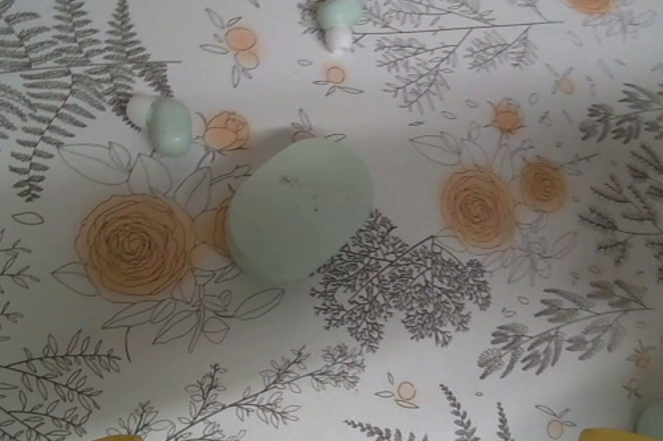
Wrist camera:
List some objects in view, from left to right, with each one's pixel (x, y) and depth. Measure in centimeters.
1. pale green oval object: [169, 121]; 19.2 cm
2. pale green oval object: [305, 203]; 18.3 cm

